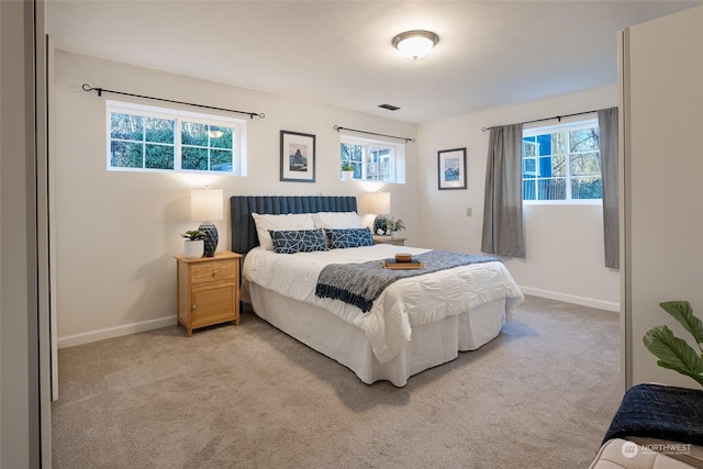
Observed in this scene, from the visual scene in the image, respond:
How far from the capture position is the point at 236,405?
2113 mm

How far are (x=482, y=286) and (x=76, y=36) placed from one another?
12.2 feet

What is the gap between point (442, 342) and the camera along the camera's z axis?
2.66 meters

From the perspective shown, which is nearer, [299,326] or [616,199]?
[299,326]

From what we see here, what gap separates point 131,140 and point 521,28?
3533mm

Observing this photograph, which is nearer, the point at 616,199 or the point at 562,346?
the point at 562,346

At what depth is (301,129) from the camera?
4418mm

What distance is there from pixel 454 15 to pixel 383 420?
103 inches

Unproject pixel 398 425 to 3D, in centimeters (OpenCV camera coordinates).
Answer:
(25, 102, 192)

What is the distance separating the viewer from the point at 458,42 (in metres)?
2.86

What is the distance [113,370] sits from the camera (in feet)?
8.41

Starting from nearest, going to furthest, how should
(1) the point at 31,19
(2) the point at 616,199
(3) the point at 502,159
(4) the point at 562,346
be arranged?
(1) the point at 31,19 → (4) the point at 562,346 → (2) the point at 616,199 → (3) the point at 502,159

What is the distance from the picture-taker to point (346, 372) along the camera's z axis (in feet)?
8.32

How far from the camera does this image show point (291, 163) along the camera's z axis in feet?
14.2

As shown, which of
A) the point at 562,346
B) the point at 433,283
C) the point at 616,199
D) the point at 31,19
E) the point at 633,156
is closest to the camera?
the point at 31,19

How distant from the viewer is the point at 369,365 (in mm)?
2344

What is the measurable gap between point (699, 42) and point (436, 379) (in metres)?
2.20

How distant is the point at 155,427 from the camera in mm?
1901

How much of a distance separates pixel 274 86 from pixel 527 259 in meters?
3.76

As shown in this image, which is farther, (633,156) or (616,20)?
(616,20)

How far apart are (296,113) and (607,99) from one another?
3.48m

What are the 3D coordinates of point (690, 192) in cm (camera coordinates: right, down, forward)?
(148, -18, 157)

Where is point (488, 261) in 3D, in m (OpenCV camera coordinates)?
(1.19, 0.24, 3.12)
